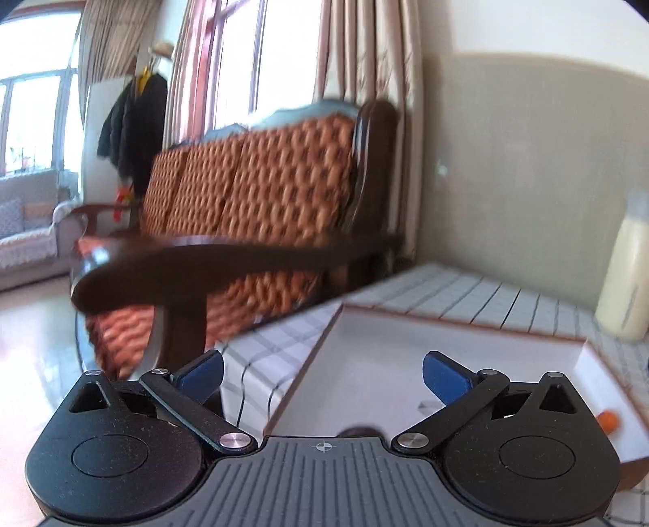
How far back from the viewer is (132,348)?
0.446 m

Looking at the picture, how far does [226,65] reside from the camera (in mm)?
1454

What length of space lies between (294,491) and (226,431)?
1.00 inches

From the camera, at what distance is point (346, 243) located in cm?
55.9

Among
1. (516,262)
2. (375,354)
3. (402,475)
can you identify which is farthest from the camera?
(516,262)

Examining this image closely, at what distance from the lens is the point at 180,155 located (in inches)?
51.46

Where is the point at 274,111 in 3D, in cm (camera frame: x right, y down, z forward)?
(-16.9, -56.9, 89.9)

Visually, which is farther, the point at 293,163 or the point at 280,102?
the point at 280,102

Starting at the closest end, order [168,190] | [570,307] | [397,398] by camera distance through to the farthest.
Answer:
[397,398] < [570,307] < [168,190]

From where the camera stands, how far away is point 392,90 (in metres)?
0.657

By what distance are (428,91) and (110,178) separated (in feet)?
8.511

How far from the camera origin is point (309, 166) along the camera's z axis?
71.8cm

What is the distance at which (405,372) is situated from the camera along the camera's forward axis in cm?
30.1

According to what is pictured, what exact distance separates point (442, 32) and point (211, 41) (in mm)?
1676

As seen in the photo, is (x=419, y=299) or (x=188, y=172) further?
(x=188, y=172)

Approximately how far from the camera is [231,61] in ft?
4.627

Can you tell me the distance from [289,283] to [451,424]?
0.669 metres

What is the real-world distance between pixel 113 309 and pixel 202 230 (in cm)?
82.3

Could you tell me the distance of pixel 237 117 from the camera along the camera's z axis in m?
1.441

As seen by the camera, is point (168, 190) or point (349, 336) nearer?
point (349, 336)

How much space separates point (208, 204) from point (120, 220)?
1444 millimetres

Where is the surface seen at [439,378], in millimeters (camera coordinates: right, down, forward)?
(47, 40, 114)

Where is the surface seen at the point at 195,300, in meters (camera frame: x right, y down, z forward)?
(-0.173, 0.026, 0.380)
